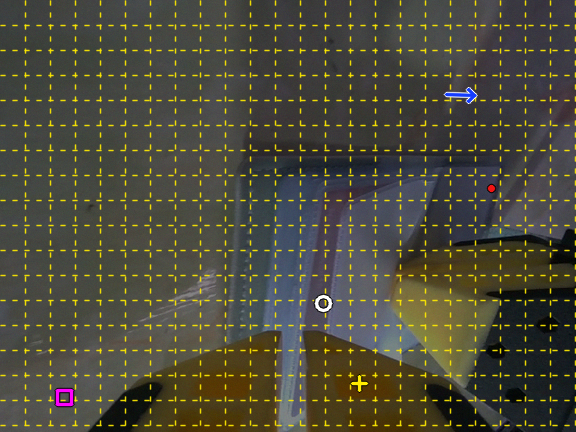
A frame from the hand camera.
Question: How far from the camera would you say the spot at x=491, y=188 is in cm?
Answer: 18.1cm

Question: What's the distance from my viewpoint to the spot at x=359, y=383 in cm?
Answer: 6.7cm

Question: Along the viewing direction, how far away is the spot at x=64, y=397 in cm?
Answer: 9.1cm

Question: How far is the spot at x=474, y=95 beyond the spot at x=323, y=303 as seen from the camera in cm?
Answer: 3.4cm

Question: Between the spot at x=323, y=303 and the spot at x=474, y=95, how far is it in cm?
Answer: 11.7cm

